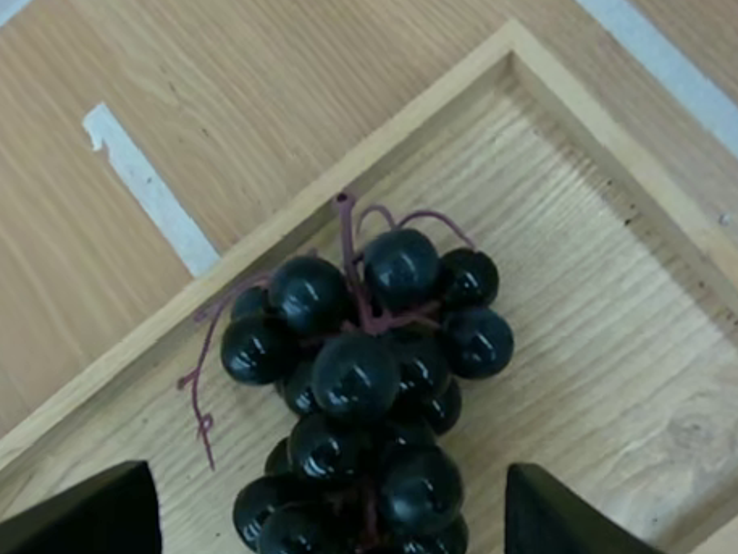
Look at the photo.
Along the viewing direction, how far away is the grapes near x=357, y=462? Use a full sentence.
The camera sees the grapes near x=357, y=462 at a depth of 15 centimetres.
What's the length of the vector from the tray near x=656, y=381 to the grapes near x=357, y=462? Use a full sentence.
The straight-line distance between the tray near x=656, y=381 and the grapes near x=357, y=462 is 10 centimetres.
The spot at x=281, y=254 and the spot at x=438, y=520: which one is nearer to the camera? Use a full sentence.
Comparing how far the spot at x=281, y=254 and the spot at x=438, y=520 are from the camera, the nearer is the spot at x=438, y=520.
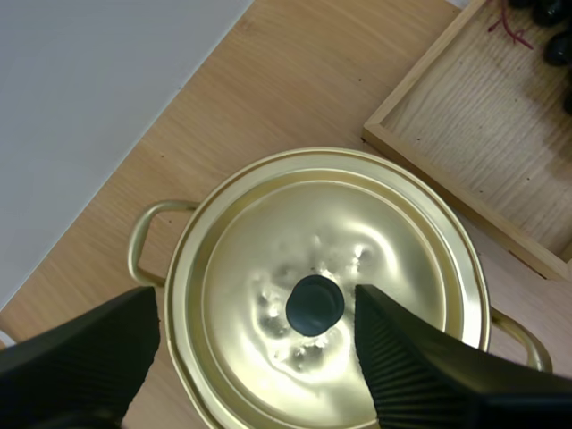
Along the viewing direction, how far away is the knob near x=315, y=305? Use a full sentence.
The camera sees the knob near x=315, y=305 at a depth of 16 centimetres.
What's the length of the vector from the lid near x=375, y=242 to the spot at x=525, y=231? Use a full sentence.
The straight-line distance between the lid near x=375, y=242 and the spot at x=525, y=231 is 12 centimetres.
The spot at x=466, y=258 and the spot at x=26, y=357: which one is nearer to the camera? Use a full sentence.
Comparing how far the spot at x=466, y=258 and the spot at x=26, y=357 are from the camera, the nearer is the spot at x=26, y=357.
